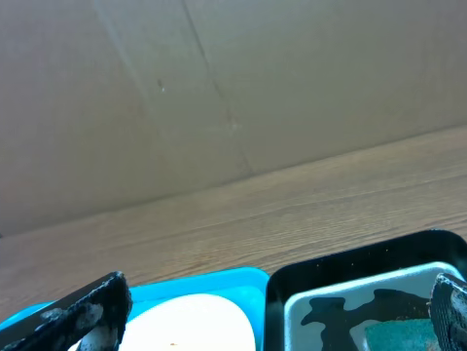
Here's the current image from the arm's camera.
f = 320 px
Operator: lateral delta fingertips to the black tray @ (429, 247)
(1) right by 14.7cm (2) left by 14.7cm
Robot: 1
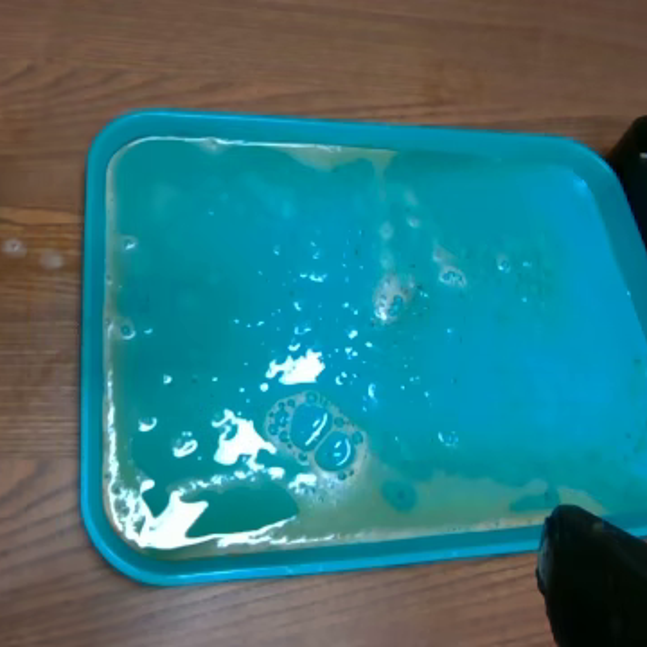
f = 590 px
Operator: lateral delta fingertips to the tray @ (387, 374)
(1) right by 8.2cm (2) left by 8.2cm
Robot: 1
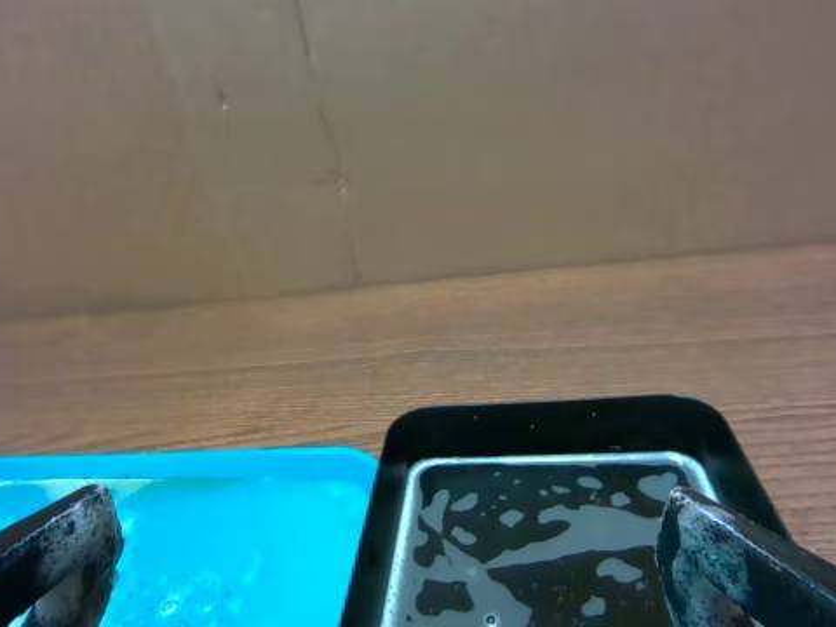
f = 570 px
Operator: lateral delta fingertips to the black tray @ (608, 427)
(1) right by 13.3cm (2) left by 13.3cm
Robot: 1
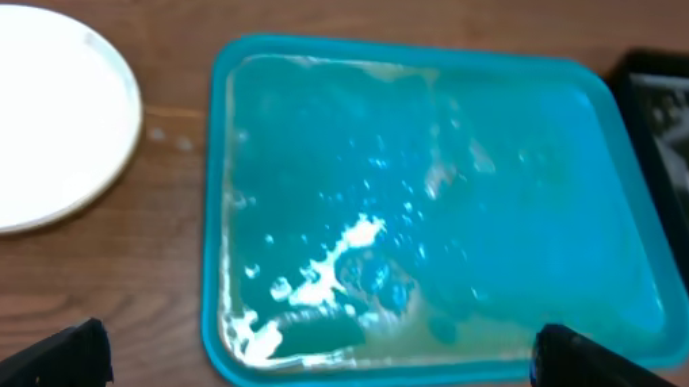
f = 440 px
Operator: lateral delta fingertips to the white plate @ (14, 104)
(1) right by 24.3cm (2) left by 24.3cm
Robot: 2
